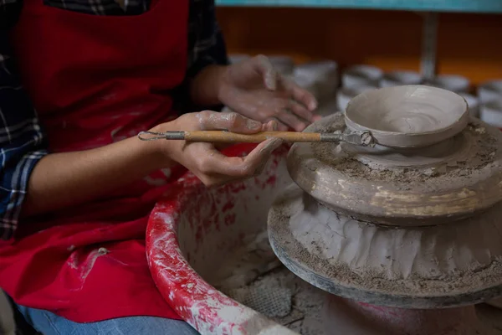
Whats the length of the clay bowl @ (x=407, y=115)
Use cm. Use a full sentence. -> Measured along its longest side, the clay bowl @ (x=407, y=115) is about 10.7 centimetres.
What's the biggest dimension of the wooden tool handle in cm? Use a full sentence. -> A ruler laid along the wooden tool handle would read about 11.3 centimetres.
What's the depth to the pottery tool in cm? Use a full sentence. -> From where the picture was taken, the pottery tool is about 74.8 centimetres away.
Could you tell me how long the pottery tool is in the real world in cm? Use a full sentence. -> Lengthwise, the pottery tool comes in at around 19.8 centimetres.
